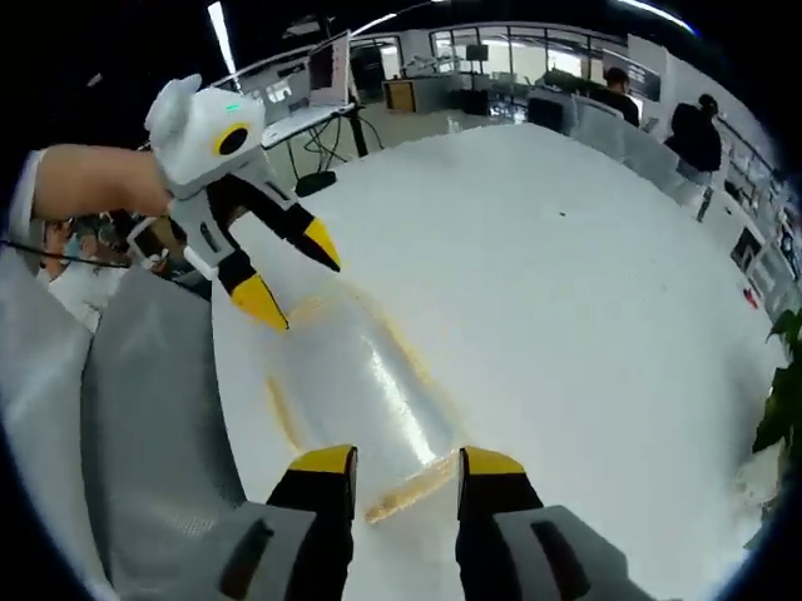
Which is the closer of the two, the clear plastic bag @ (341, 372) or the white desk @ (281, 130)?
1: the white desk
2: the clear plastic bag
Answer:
2
